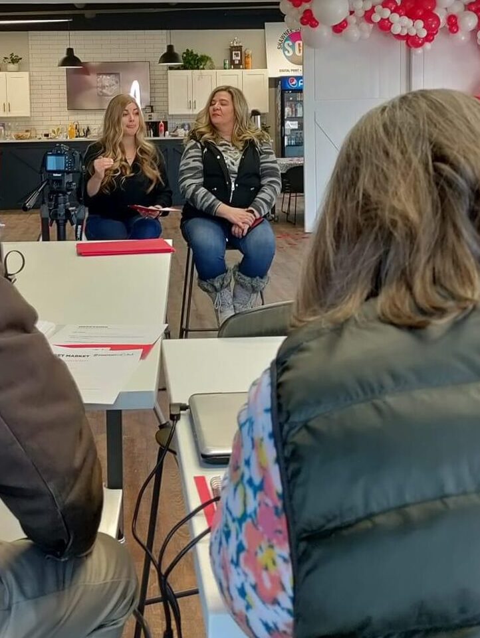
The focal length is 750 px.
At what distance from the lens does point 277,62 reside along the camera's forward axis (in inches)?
442

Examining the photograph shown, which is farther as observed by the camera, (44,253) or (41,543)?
(44,253)

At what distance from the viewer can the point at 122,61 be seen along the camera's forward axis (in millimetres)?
11289

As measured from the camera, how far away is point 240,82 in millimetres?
11148

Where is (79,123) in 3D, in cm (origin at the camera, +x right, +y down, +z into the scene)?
(-245, -298, 1148)

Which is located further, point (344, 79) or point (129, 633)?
point (344, 79)

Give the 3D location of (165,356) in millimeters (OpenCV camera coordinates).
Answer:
(-135, 68, 1371)

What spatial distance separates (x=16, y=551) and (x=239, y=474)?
17.6 inches

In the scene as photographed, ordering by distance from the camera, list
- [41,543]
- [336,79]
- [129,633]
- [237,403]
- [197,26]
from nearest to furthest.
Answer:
[41,543] → [237,403] → [129,633] → [336,79] → [197,26]

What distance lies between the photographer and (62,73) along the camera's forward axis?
11320mm

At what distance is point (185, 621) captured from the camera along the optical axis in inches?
68.0

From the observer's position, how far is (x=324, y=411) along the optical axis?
1.87ft

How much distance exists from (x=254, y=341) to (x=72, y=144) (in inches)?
378

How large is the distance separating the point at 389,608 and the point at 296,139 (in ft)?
36.4

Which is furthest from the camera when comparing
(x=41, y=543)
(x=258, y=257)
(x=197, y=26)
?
(x=197, y=26)

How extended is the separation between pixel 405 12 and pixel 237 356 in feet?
21.4

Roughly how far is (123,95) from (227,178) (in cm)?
77

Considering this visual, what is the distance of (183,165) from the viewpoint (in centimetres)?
344

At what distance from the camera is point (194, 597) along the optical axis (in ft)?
6.02

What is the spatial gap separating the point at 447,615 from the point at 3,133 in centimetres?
1174

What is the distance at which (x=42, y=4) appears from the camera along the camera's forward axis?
10227 mm

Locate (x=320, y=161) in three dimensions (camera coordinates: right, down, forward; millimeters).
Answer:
(824, -1620, 7734)

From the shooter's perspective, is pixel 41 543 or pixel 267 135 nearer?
pixel 41 543
